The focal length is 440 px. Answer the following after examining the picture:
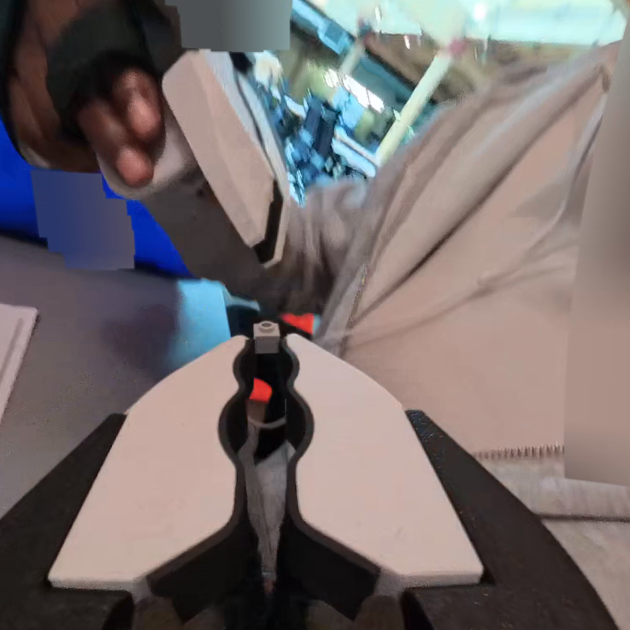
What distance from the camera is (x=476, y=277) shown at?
245 millimetres

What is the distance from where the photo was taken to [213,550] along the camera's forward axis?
2.47 inches

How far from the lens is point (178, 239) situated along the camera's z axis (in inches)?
12.65

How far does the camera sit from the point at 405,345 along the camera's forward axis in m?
0.25

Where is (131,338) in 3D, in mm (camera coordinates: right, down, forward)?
(-161, 23, 368)

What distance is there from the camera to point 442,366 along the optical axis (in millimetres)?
224

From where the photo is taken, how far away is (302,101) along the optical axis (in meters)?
5.37

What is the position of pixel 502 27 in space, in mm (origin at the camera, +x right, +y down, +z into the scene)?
(1983, -3041, 5510)

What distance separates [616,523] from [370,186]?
10.75 inches

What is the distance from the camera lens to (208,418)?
0.295 ft

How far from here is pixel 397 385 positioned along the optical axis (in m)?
0.23

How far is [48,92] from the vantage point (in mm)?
153

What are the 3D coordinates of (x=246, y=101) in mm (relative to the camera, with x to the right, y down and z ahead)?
(-26, -75, 168)
